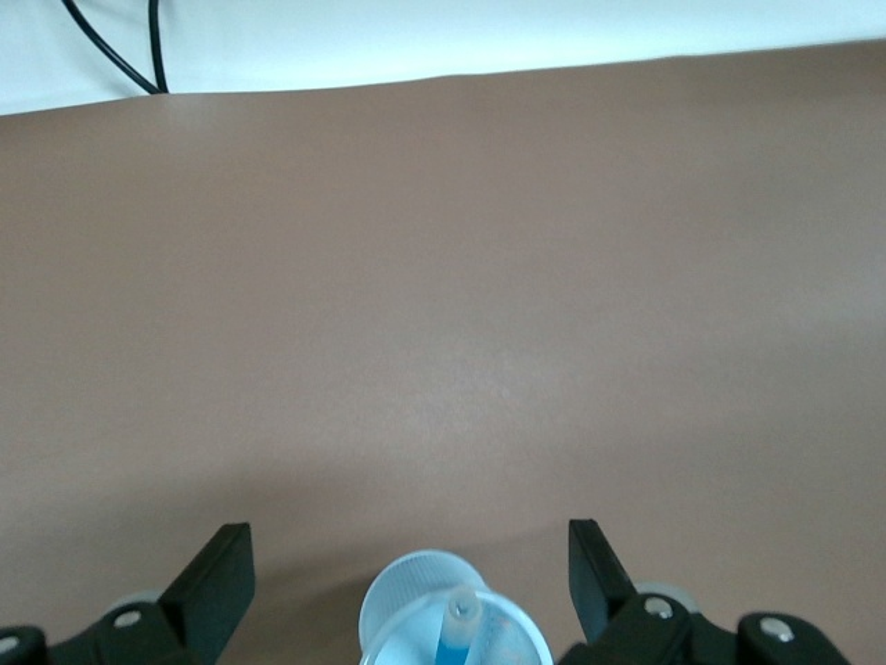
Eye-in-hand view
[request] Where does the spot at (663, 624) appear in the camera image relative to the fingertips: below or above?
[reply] Below.
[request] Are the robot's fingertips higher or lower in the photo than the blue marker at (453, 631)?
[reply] Higher.
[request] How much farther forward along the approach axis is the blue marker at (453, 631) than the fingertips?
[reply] About 6.2 centimeters.
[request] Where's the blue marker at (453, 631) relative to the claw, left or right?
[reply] Right.
